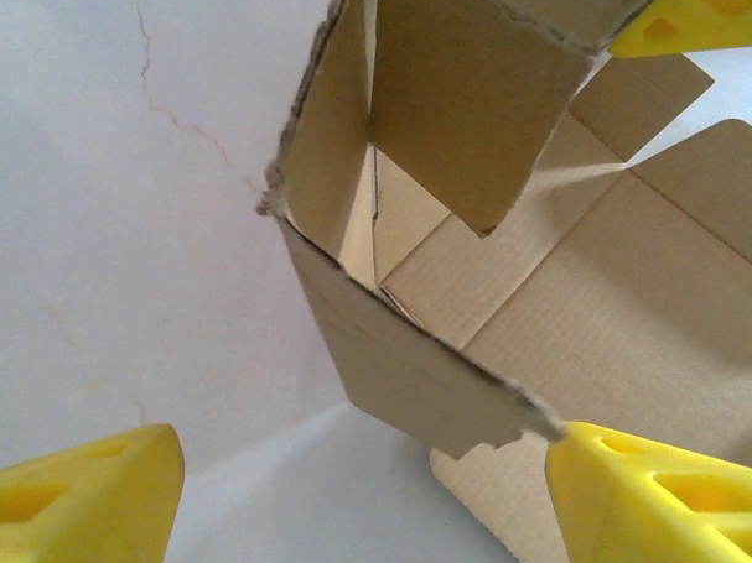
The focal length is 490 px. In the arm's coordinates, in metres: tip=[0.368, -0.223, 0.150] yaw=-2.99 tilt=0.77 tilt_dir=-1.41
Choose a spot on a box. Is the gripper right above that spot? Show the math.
Box: at (481, 287)
Spot straight below the gripper: (369, 440)
Error right in the picture ~ 0.056 m
Error up in the picture ~ 0.071 m
Picture right, in the arm's axes = (cos(yaw), sin(yaw)) = (cos(-2.99), sin(-2.99)) = (-0.989, -0.151)
Picture up, in the arm's axes = (-sin(yaw), cos(yaw)) = (0.151, -0.989)
Move = error right * picture right + error up * picture up = 0.056 * (-0.989, -0.151) + 0.071 * (0.151, -0.989) = (-0.045, -0.079) m
Goal = tip + move = (0.368, -0.223) + (-0.045, -0.079) = (0.323, -0.302) m
Distance to move = sqrt((-0.045)**2 + (-0.079)**2) = 0.091 m
Lined up (within 0.02 m)? 0.091 >= 0.02, so no
